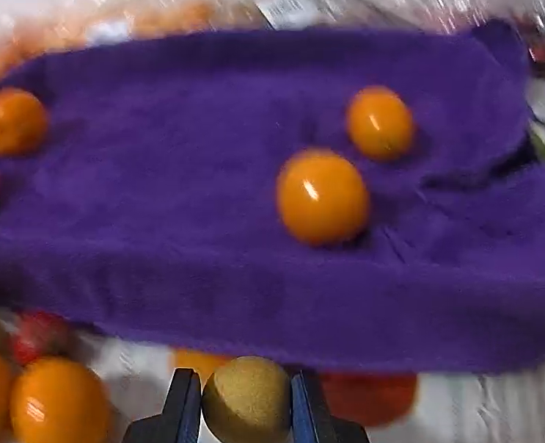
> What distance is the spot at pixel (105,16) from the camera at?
It's 36.9 cm away.
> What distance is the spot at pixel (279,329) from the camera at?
It's 13.3 cm away.
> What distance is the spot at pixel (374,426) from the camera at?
It's 12.4 cm away.
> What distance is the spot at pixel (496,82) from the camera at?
It's 21.4 cm away.
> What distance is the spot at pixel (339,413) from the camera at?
It's 12.8 cm away.
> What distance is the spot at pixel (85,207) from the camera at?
It's 20.9 cm away.
